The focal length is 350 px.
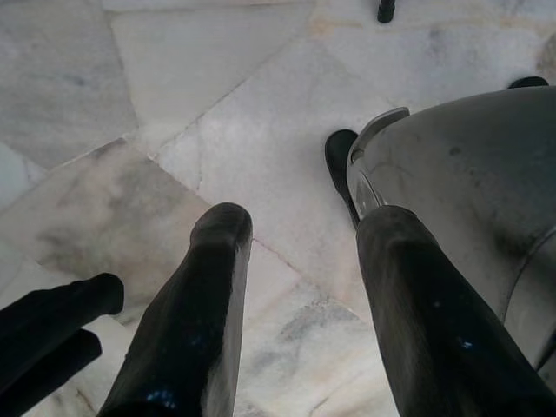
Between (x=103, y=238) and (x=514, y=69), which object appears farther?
(x=103, y=238)

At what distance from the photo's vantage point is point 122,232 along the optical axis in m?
0.63

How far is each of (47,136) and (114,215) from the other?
17.8cm

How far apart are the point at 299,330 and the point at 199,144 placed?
379 millimetres

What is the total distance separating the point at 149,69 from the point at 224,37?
0.14 meters

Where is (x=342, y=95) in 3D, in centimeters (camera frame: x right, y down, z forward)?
(10.4, -18.3, 55.6)

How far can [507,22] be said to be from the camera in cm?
52.0

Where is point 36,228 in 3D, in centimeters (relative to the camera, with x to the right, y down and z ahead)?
(-45.1, 3.4, 63.4)

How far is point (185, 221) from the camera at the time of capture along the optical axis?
61.4cm

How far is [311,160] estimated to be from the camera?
0.58 meters

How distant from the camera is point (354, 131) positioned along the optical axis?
1.853 ft

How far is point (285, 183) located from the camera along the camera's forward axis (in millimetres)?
589

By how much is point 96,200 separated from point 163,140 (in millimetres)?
168

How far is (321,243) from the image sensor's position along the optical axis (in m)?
0.60

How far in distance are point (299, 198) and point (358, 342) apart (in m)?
0.29

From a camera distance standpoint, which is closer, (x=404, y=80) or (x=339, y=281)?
(x=404, y=80)

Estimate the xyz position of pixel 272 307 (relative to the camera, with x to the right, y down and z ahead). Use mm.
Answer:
(-11, 179, 633)

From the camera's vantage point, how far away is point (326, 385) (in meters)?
0.66

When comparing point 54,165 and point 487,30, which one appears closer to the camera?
point 487,30

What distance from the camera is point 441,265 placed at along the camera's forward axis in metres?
0.07

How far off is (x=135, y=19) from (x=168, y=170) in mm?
247
